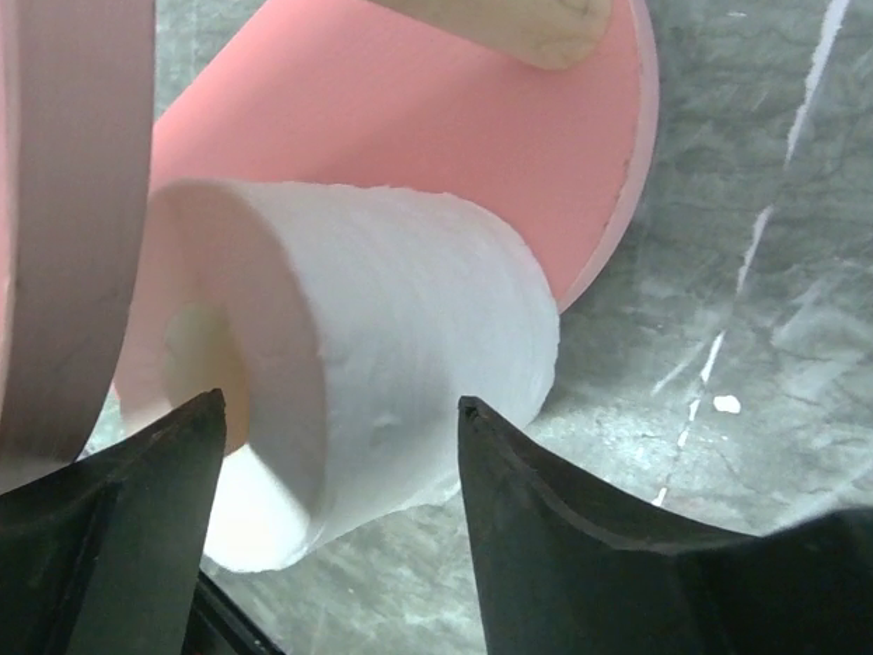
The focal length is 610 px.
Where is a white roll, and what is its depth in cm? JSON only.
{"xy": [356, 305], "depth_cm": 13.0}
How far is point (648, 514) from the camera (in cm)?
7.8
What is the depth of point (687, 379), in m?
0.20
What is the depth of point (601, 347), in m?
0.22
